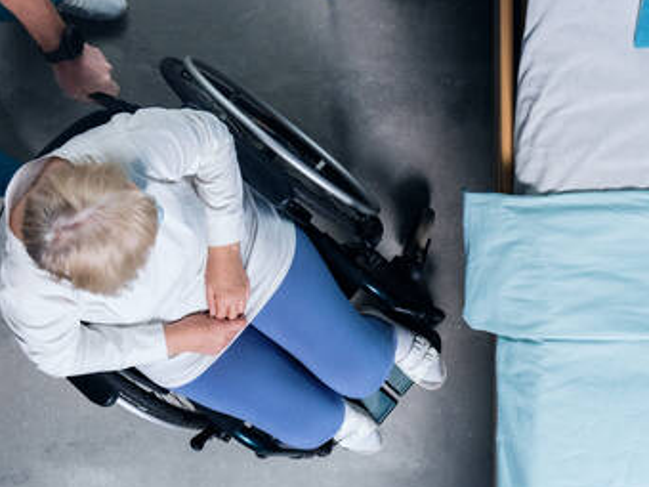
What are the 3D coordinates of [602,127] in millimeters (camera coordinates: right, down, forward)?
(598, -251, 1327)

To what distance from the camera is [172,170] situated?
115cm

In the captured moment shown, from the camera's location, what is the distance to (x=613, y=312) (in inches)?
49.7

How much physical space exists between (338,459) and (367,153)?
3.02 feet

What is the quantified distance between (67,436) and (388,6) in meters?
1.62

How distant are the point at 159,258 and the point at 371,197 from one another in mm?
677

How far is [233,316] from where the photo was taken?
134 cm

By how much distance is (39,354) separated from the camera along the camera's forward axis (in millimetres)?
1186

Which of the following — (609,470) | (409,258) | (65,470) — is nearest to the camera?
(609,470)

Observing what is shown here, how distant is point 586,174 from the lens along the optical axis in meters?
1.34

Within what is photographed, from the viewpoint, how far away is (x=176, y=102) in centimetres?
208

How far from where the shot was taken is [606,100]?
1.32m

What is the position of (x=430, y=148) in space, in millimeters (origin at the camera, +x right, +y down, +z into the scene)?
(327, -288, 1943)

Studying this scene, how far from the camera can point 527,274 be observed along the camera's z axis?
1.32 m

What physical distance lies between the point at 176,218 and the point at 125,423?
1092mm

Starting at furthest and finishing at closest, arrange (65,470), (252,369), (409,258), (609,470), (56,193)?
(65,470), (409,258), (252,369), (609,470), (56,193)

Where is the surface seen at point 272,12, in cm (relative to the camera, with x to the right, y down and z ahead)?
(-15, -70, 204)

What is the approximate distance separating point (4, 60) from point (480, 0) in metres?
1.46

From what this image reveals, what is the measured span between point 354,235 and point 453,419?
0.62 m

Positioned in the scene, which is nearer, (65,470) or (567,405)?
(567,405)

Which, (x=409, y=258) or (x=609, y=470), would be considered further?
(x=409, y=258)

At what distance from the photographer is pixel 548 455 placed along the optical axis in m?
1.29

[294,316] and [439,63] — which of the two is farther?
[439,63]
